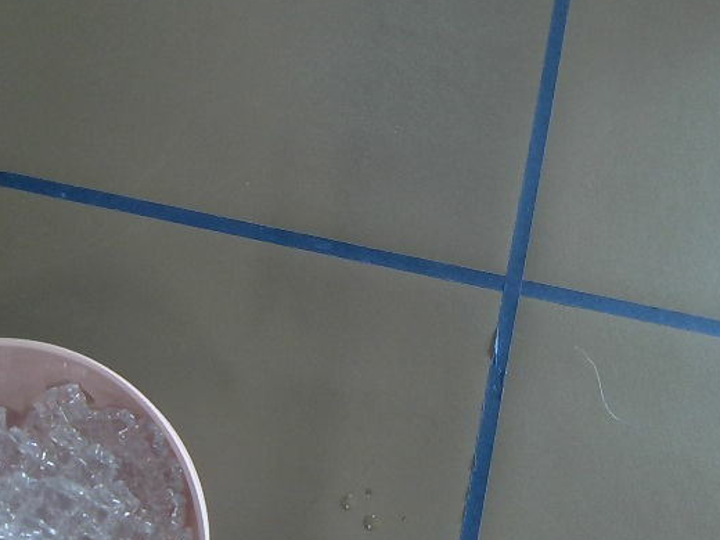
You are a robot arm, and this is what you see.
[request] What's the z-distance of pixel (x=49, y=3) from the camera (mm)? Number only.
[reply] 430
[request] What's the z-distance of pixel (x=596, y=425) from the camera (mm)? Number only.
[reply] 386
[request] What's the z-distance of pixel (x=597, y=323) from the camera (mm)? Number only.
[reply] 398
